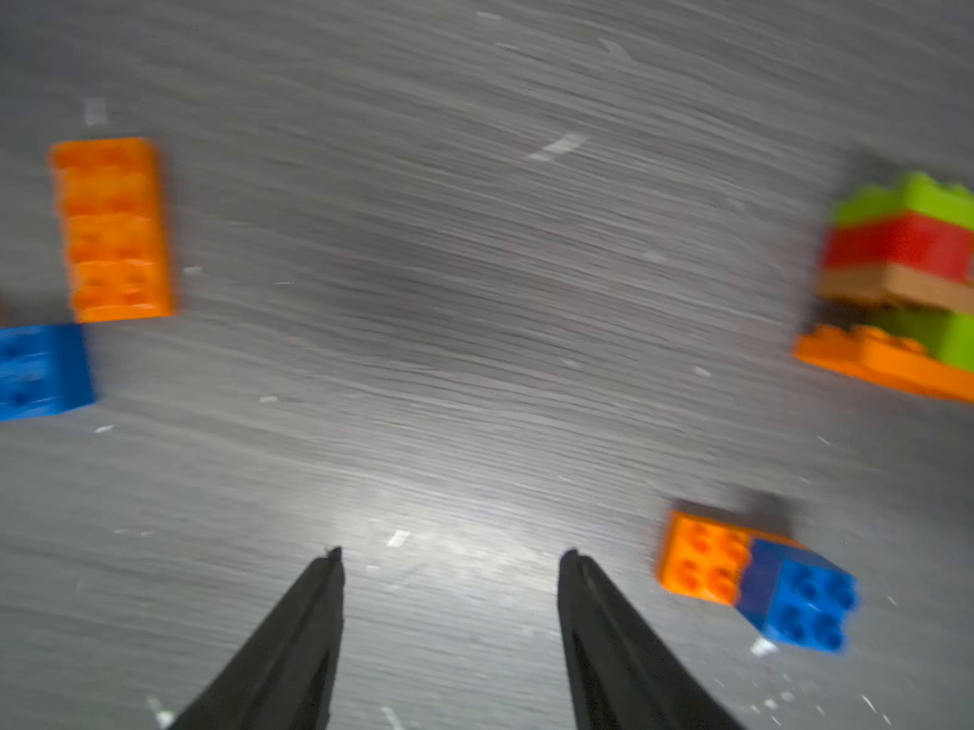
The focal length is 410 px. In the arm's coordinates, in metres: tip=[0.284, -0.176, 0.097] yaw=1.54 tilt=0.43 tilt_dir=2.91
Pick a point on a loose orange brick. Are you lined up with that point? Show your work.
Loose orange brick: at (111, 227)
Where the gripper would land: (427, 465)
Gap right in the picture ≈ -0.120 m
Gap up in the picture ≈ 0.092 m
Picture right, in the arm's axes = (cos(yaw), sin(yaw)) = (cos(1.54), sin(1.54)) = (0.031, 1.000)
Picture up, in the arm's axes = (-sin(yaw), cos(yaw)) = (-1.000, 0.031)
Move = gap right × picture right + gap up × picture up = -0.120 × (0.031, 1.000) + 0.092 × (-1.000, 0.031) = (-0.096, -0.117) m
Goal = tip + move = (0.284, -0.176) + (-0.096, -0.117) = (0.188, -0.293) m
Length of the move = √((-0.096)² + (-0.117)²) = 0.151 m
Lined up (within 0.02 m)? 0.151 ≥ 0.02, so no
